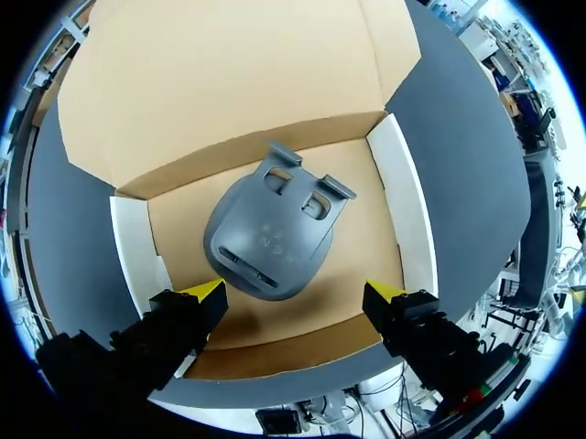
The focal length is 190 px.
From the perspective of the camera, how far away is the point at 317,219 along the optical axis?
10.9 cm

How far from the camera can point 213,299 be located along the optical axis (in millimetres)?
87

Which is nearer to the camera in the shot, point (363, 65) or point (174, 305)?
point (174, 305)

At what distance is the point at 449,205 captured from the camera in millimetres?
146

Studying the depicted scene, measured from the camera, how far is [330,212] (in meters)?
0.109

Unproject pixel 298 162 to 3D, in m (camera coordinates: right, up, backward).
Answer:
(0.002, 0.029, -0.105)

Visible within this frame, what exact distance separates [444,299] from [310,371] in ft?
0.499

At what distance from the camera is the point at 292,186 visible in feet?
0.355

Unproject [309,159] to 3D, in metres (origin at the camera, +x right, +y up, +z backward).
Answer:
(0.011, 0.039, -0.133)

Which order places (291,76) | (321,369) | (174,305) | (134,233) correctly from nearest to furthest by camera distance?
(174,305) → (291,76) → (134,233) → (321,369)

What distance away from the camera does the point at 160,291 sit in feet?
0.365

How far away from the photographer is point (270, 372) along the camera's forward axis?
92 millimetres

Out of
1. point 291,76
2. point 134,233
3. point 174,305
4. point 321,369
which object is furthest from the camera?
point 321,369

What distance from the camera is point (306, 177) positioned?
10.9cm

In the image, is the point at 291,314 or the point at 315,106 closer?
the point at 315,106

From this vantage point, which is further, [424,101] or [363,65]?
[424,101]

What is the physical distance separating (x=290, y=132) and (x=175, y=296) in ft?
0.351

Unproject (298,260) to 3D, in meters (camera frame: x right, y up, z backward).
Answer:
(0.002, -0.026, -0.108)

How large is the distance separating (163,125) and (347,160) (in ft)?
0.407

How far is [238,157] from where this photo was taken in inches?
4.63

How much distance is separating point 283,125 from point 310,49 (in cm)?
4.7

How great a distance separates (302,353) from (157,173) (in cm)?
15.2

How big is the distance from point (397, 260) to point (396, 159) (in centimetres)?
7.8
